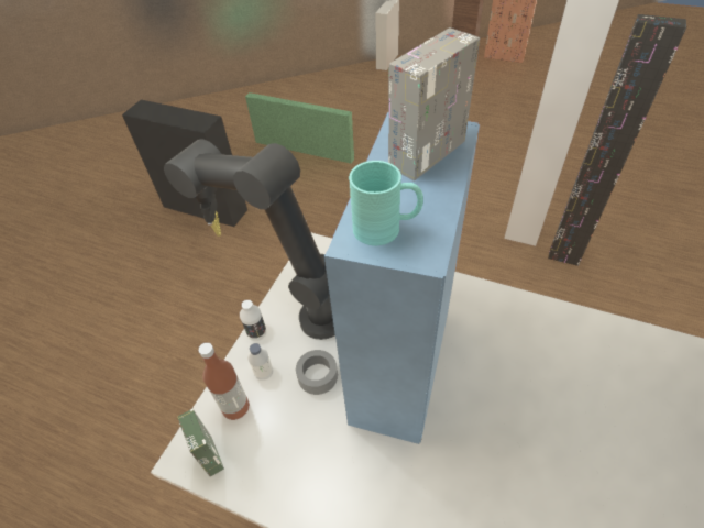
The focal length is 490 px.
Depth-wise, of the box at (200,442) and the mug at (378,207), the nearer is the mug.
The camera sees the bottle at (223,384) at a depth of 118 cm.
The camera sees the point at (216,515) at a depth of 178 cm.
Along the camera's viewing axis, the point at (205,212) is 137 cm out.
The camera is separated from the point at (161,257) by 263 cm.
In camera coordinates, the point at (601,396) has a depth of 131 cm.
